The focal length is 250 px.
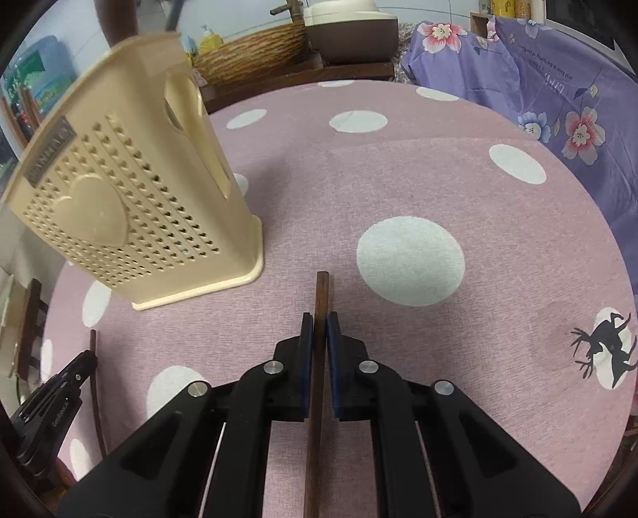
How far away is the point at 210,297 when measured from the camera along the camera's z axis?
16.3cm

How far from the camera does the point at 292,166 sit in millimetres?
232

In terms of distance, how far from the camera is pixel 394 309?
13.4cm

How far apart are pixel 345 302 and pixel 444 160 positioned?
16.6cm

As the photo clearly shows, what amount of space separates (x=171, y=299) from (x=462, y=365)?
0.202m

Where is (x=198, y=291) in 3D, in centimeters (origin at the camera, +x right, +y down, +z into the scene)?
(-8.8, 2.5, 16.3)

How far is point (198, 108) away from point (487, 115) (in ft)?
1.168

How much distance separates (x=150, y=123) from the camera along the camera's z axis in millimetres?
66

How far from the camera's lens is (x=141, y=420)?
0.114 metres

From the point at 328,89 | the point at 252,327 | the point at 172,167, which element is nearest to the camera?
the point at 172,167

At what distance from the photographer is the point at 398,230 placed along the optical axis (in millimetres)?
164

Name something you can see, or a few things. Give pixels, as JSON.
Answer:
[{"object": "purple floral cloth", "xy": [558, 87]}, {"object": "wicker basket", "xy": [255, 48]}]

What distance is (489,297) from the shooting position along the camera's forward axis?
123 mm

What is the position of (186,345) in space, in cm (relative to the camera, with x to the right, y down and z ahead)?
(-9.2, 6.1, 14.5)

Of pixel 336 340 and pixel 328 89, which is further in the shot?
pixel 328 89

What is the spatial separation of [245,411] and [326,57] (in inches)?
27.38

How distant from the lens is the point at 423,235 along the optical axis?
0.157 metres

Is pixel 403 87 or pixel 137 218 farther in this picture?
pixel 403 87
